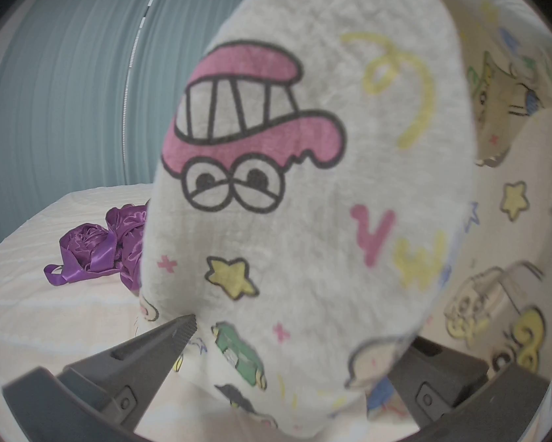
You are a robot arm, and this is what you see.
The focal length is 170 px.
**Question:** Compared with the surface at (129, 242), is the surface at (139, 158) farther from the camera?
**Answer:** Yes.

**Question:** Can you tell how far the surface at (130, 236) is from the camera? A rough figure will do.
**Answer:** Around 22 centimeters.

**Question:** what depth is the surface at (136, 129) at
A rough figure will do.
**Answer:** About 97 centimeters from the camera.

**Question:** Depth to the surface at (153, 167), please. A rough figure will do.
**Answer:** Maybe 113 centimeters.

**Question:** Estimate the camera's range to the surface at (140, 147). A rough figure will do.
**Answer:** 103 centimeters.

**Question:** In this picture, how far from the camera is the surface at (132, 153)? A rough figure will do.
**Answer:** That's 101 centimeters.

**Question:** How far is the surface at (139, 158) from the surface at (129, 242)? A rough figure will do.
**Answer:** Close to 129 centimeters.

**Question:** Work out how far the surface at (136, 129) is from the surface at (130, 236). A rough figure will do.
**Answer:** It's about 132 centimeters.

